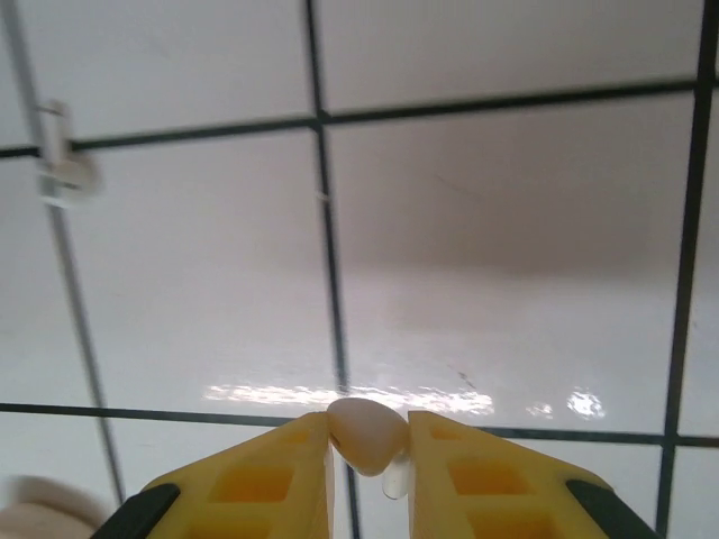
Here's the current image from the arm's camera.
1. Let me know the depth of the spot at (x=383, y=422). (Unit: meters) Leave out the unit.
0.090
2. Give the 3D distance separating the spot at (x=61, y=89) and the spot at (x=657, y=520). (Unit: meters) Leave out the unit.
0.236
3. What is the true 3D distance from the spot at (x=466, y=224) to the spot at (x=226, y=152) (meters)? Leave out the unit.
0.077
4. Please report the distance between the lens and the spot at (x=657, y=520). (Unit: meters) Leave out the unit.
0.138
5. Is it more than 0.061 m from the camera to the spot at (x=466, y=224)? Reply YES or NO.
YES
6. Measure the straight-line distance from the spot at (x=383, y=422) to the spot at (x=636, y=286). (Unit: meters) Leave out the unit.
0.084
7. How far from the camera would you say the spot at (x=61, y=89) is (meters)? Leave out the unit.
0.144
